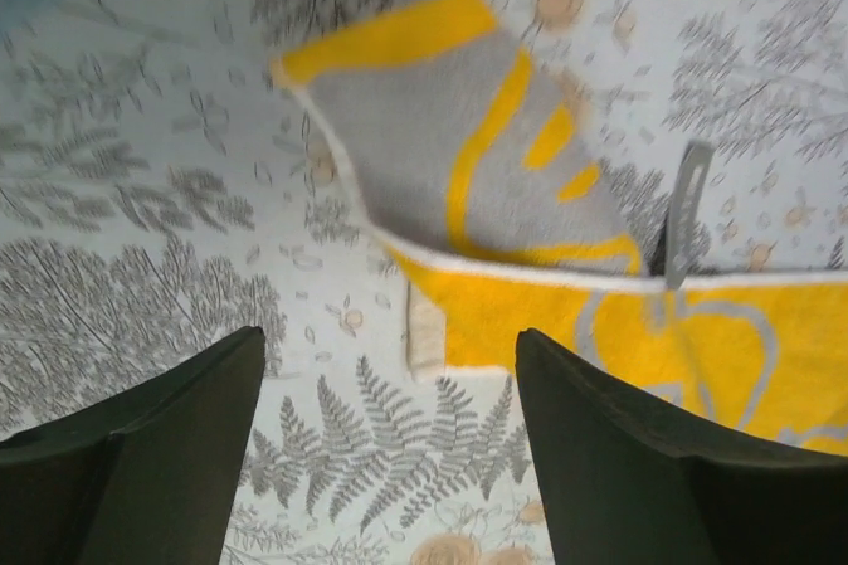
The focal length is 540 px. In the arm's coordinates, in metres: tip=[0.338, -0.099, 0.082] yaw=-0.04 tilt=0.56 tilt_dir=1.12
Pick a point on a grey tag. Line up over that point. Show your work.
Grey tag: at (687, 194)
Spot straight below the gripper: (347, 252)
Gap right in the picture ≈ 0.155 m
Gap up in the picture ≈ 0.016 m
Picture right, in the arm's axes = (cos(yaw), sin(yaw)) = (cos(-0.04), sin(-0.04)) = (0.999, -0.040)
Picture up, in the arm's axes = (-sin(yaw), cos(yaw)) = (0.040, 0.999)
Move = gap right × picture right + gap up × picture up = 0.155 × (0.999, -0.040) + 0.016 × (0.040, 0.999) = (0.155, 0.010) m
Target = tip + move = (0.338, -0.099) + (0.155, 0.010) = (0.493, -0.089) m
Length of the move = √(0.155² + 0.010²) = 0.155 m
Lined up before the move (within 0.02 m)? 0.155 ≥ 0.02, so no
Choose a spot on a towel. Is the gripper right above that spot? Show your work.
Towel: at (786, 354)
Spot straight below the gripper: (347, 252)
Gap right in the picture ≈ 0.239 m
Gap up in the picture ≈ -0.076 m
Picture right, in the arm's axes = (cos(yaw), sin(yaw)) = (cos(-0.04), sin(-0.04)) = (0.999, -0.040)
Picture up, in the arm's axes = (-sin(yaw), cos(yaw)) = (0.040, 0.999)
Move = gap right × picture right + gap up × picture up = 0.239 × (0.999, -0.040) + (-0.076) × (0.040, 0.999) = (0.236, -0.085) m
Target = tip + move = (0.338, -0.099) + (0.236, -0.085) = (0.574, -0.184) m
Length of the move = √(0.236² + (-0.085)²) = 0.251 m
Lined up (within 0.02 m)? 0.251 ≥ 0.02, so no
